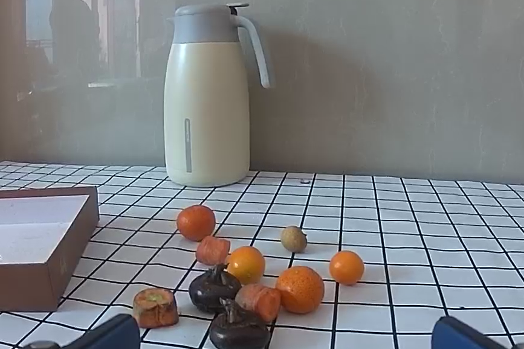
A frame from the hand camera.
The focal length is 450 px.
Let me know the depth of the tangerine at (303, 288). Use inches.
~14.1 in
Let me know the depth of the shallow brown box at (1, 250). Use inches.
~17.4 in
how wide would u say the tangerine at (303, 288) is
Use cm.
~3.6 cm
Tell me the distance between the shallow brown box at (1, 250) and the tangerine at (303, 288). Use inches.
~13.9 in
